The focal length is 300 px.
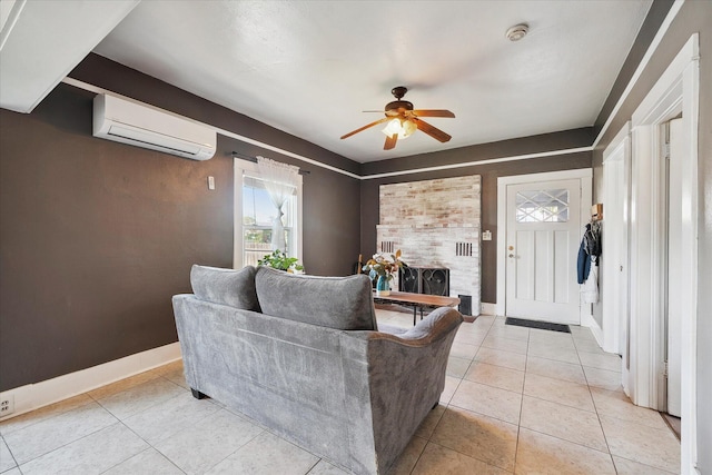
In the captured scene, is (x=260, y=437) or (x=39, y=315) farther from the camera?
(x=39, y=315)

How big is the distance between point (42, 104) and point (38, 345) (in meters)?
1.72

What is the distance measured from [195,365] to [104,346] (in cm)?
94

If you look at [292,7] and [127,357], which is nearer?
[292,7]

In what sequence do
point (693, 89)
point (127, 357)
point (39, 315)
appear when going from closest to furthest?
point (693, 89) < point (39, 315) < point (127, 357)

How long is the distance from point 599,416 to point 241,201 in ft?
12.2

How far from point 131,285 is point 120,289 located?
0.28 feet

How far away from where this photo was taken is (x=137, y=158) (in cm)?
261

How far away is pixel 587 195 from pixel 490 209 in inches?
47.2

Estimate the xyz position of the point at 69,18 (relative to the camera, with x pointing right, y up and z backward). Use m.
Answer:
(-1.27, 0.97, -1.31)

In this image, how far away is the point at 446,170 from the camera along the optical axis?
491 centimetres

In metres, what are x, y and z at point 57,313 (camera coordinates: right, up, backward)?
(-2.19, -0.56, -2.17)

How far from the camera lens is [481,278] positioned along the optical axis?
462 centimetres

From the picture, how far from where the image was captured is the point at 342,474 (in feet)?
4.82

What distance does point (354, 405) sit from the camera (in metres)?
1.34

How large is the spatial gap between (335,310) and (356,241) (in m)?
4.23

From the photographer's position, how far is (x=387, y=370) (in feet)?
4.38

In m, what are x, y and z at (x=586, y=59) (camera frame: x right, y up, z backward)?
(1.88, 1.45, -2.42)

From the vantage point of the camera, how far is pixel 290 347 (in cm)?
152

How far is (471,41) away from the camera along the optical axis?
2.20m

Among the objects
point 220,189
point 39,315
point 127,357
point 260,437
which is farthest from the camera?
point 220,189

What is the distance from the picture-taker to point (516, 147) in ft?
14.4
